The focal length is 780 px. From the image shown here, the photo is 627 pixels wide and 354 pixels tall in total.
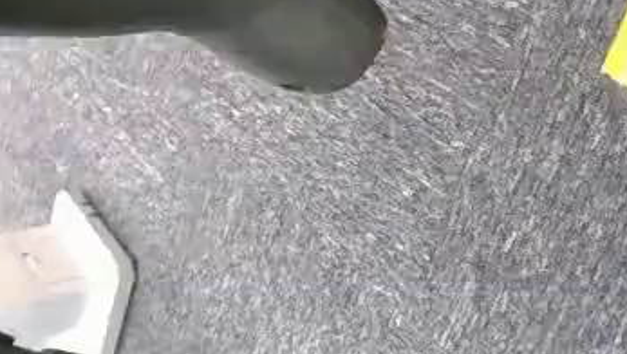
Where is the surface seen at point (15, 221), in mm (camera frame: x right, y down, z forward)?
(-600, 93, 1647)

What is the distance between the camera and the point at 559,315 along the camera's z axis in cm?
68.0

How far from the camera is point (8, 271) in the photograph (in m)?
1.309

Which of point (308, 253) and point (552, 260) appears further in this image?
point (308, 253)

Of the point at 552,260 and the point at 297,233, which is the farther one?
the point at 297,233

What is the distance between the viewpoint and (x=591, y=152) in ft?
2.151

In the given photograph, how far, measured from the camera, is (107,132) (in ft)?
4.343

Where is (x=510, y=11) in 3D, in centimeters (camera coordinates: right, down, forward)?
(18.3, -15.2, 72.0)

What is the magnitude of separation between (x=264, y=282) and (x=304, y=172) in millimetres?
165

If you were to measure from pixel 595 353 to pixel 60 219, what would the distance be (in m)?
1.033

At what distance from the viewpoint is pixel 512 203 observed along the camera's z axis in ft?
2.357

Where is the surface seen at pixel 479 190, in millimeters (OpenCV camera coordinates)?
(162, 13, 748)

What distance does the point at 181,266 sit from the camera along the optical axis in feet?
3.814

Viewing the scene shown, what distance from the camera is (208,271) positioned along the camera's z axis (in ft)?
3.635

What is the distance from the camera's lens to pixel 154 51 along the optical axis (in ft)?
3.948

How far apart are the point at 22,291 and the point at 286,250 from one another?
536 millimetres

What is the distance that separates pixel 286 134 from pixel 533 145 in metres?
0.356

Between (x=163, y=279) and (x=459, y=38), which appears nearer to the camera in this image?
(x=459, y=38)

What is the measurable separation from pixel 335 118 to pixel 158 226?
42.5 centimetres

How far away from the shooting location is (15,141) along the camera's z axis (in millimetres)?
1627

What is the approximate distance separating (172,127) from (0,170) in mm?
686
